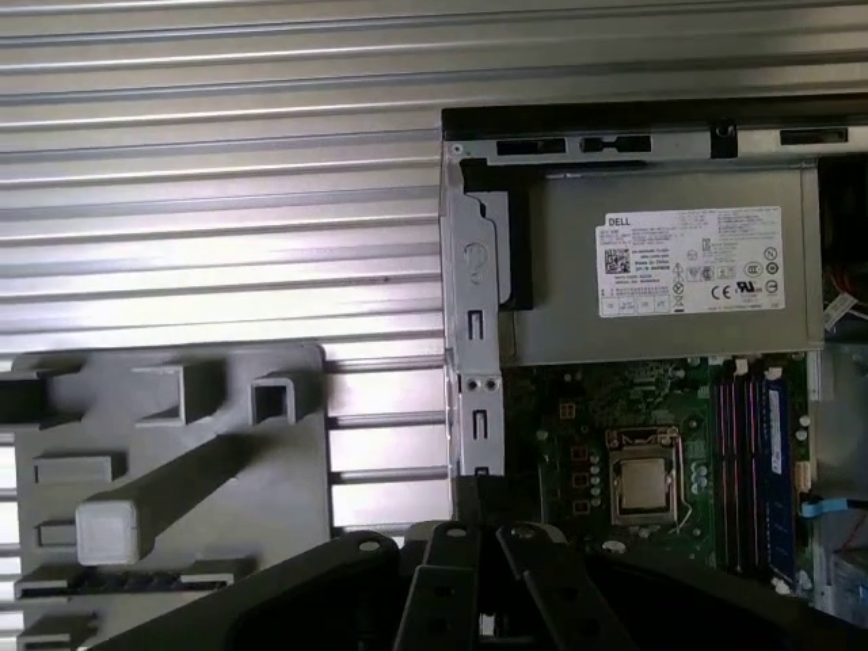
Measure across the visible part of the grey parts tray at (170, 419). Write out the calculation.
Actual span ≈ 21.5 cm
Edge pixels: (19, 501), (326, 487)
Span in the image = √((326 − 19)² + (501 − 487)²) = 307 px
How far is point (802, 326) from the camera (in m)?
0.220
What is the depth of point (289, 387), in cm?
33.4
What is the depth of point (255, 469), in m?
0.372
